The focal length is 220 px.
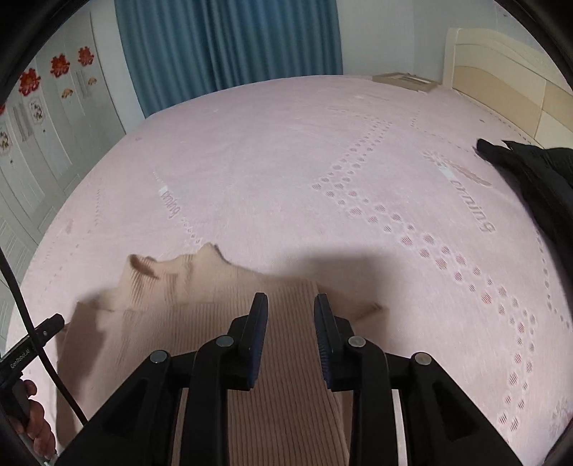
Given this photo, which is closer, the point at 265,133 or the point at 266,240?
the point at 266,240

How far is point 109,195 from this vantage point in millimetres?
428

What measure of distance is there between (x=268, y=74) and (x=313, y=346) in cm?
199.4

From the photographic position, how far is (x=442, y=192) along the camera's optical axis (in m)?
0.291

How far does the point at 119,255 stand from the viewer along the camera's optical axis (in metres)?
0.284

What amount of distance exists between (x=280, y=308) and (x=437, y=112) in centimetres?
85.5

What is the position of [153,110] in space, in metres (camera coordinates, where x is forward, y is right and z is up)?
(1.505, -1.289, 1.255)

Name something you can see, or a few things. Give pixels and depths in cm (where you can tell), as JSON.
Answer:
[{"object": "ribbed strip", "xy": [287, 394]}, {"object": "bed", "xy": [287, 143], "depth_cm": 42.9}, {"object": "cream headboard", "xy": [501, 65]}, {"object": "black garment", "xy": [530, 169]}]

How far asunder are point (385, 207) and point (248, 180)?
222 millimetres

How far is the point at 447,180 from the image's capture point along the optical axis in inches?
12.17

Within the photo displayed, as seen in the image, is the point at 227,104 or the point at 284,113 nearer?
the point at 284,113

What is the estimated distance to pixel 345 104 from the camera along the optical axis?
1.951 feet

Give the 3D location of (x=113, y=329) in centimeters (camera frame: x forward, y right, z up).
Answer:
(18.3, -20.8, -10.0)

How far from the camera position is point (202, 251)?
251mm

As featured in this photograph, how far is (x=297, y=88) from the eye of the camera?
0.799 metres

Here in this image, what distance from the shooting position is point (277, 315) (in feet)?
0.623

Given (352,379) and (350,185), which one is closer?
(352,379)

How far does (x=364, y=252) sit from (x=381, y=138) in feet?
1.057
